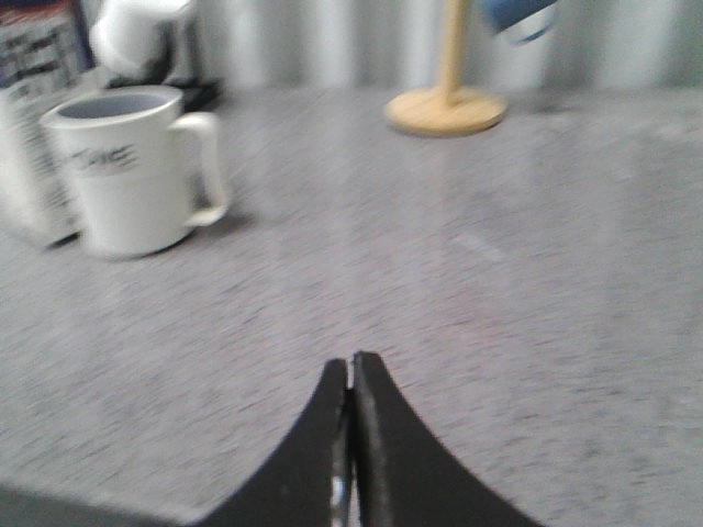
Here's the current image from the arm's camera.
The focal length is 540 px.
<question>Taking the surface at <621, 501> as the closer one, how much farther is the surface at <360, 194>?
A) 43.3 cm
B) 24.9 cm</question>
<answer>B</answer>
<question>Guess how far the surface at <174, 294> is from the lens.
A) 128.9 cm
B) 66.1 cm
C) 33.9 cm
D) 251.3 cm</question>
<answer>C</answer>
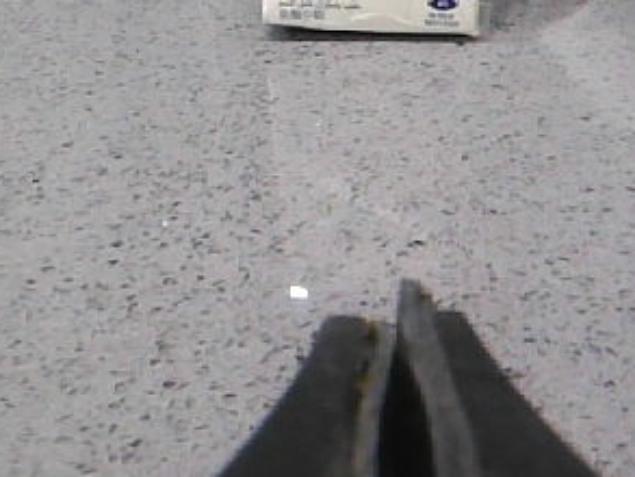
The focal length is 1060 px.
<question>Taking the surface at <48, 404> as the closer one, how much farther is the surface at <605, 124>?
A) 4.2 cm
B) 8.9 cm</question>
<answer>B</answer>
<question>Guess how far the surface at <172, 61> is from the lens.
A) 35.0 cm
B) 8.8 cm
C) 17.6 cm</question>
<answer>A</answer>
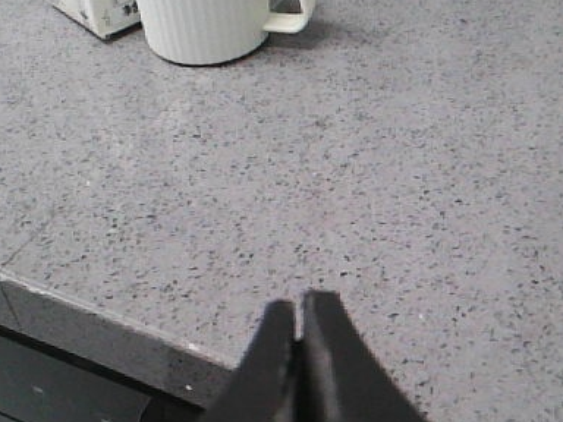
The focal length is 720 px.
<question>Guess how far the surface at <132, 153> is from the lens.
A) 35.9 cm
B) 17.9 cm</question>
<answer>A</answer>
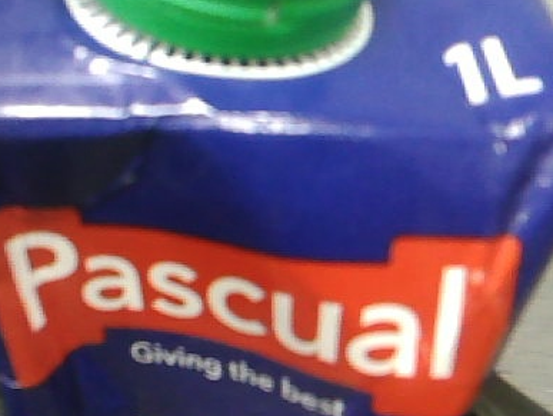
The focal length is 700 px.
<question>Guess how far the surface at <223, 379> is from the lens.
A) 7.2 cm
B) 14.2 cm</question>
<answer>A</answer>
